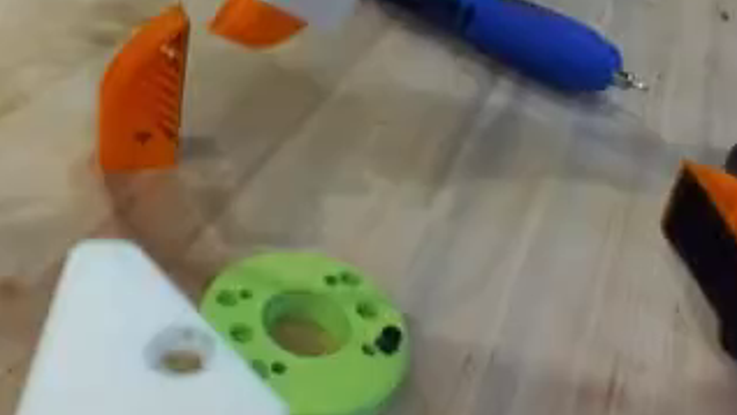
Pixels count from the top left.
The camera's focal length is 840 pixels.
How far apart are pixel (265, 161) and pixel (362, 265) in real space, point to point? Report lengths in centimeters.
~9.1 centimeters
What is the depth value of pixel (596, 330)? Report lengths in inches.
~17.0 inches
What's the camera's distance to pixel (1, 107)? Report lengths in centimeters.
~45.7 centimeters
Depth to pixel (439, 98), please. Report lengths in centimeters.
~57.1 centimeters
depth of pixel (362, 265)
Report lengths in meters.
~0.428 meters
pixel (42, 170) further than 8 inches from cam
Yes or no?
yes
